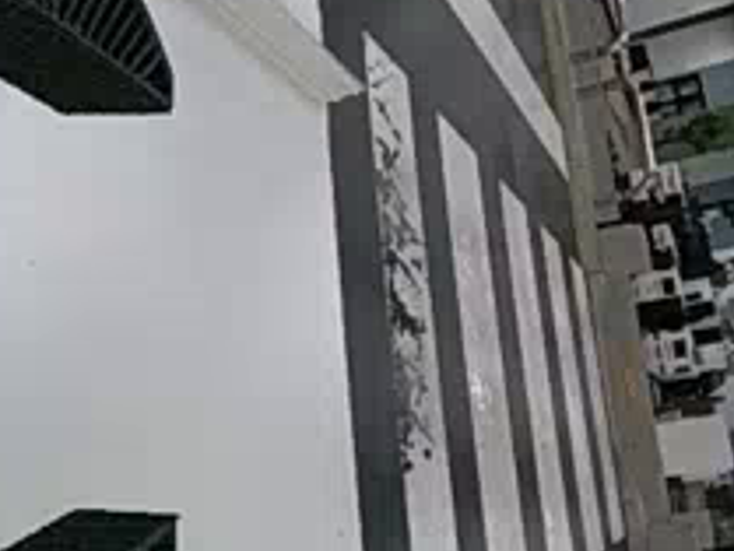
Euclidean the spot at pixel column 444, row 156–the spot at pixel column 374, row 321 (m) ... 1.3
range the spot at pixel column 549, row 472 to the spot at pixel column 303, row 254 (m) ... 3.8
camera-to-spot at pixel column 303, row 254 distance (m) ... 0.6
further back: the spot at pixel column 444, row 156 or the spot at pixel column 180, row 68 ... spot at pixel column 444, row 156
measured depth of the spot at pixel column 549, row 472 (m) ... 4.1
